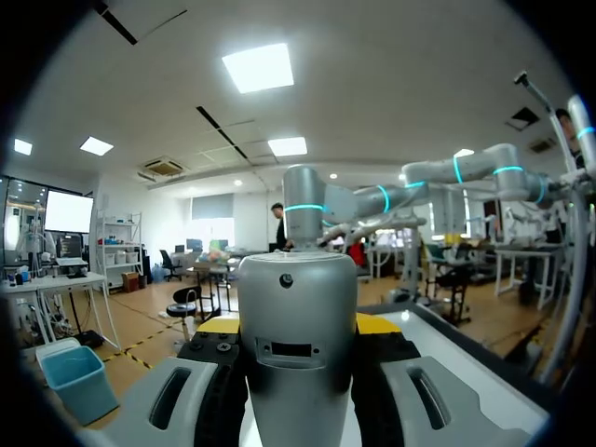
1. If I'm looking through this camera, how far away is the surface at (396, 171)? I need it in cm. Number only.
399.2
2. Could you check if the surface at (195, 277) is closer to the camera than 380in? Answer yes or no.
Yes
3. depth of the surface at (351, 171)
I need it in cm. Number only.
415.3
